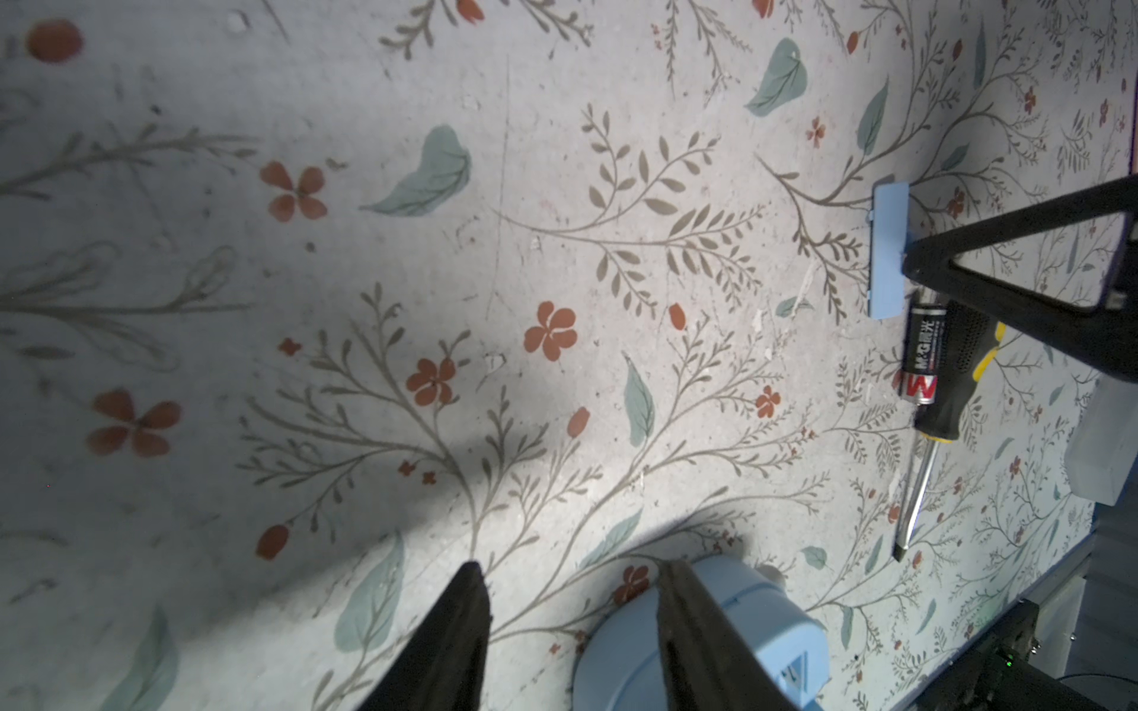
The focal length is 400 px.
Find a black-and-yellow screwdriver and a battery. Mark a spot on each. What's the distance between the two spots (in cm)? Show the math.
Black-and-yellow screwdriver: pixel (974, 332), depth ~ 19.8 cm
Battery: pixel (926, 314), depth ~ 19.5 cm
Offset in the image plane ~ 2.8 cm
Depth offset = 19.8 - 19.5 = 0.3 cm
Total distance = sqrt(offset in the image plane**2 + depth offset**2) = sqrt(2.8**2 + 0.3**2) = 2.8 cm
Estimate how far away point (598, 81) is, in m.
0.11
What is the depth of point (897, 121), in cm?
17.4
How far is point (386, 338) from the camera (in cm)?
9.7
